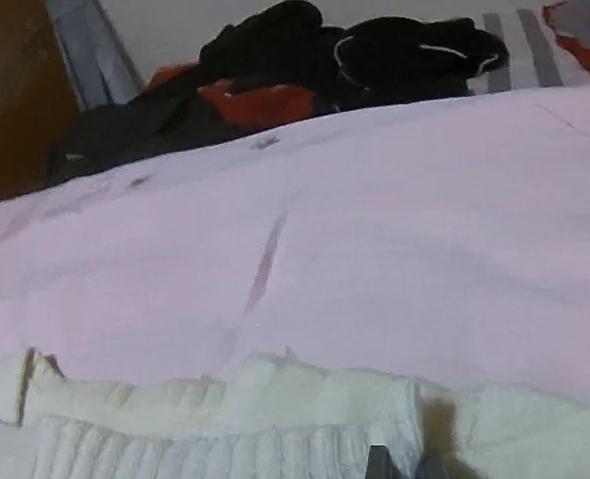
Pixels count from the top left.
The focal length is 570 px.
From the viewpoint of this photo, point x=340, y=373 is 19.8 cm away.
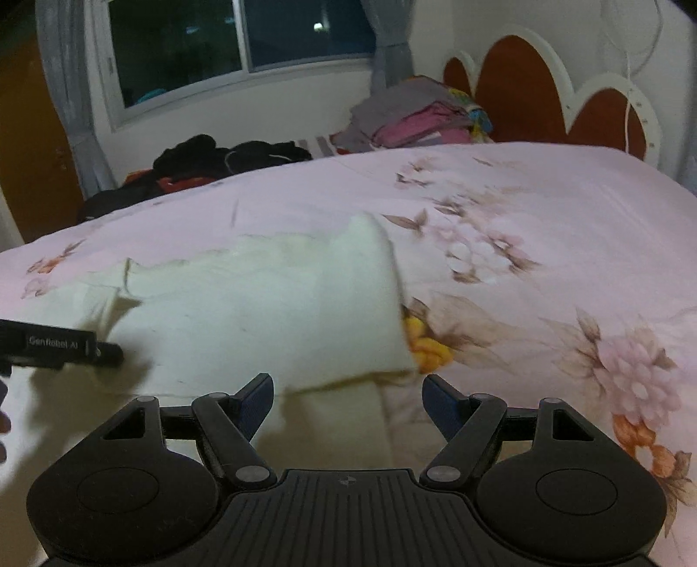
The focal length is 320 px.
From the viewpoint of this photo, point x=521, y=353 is 19.4 cm away.
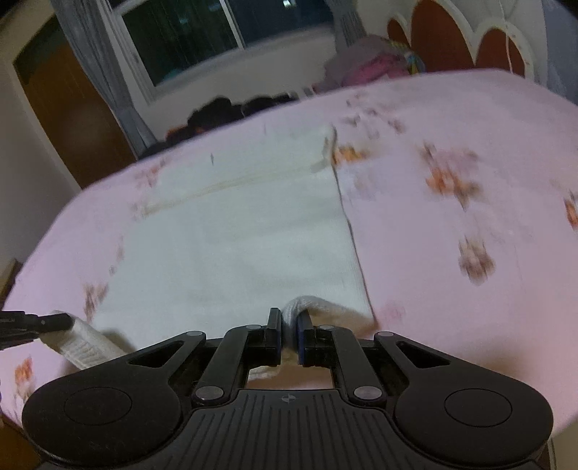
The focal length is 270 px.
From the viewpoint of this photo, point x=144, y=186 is 62.2 cm away.
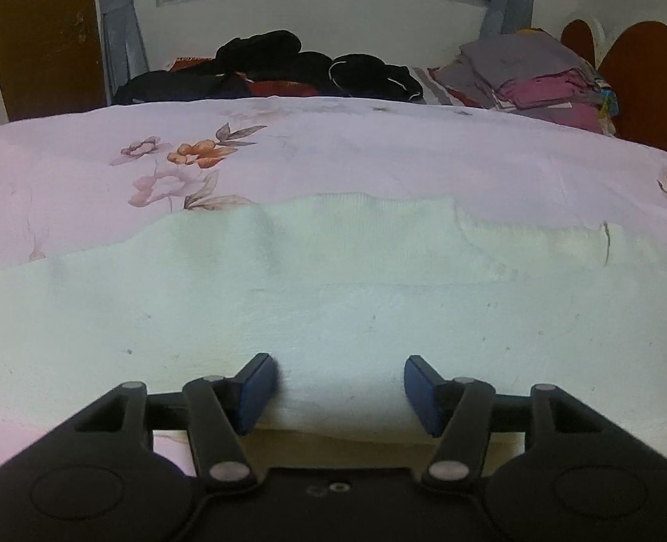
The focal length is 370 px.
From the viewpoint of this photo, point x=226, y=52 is 117.8 cm away.
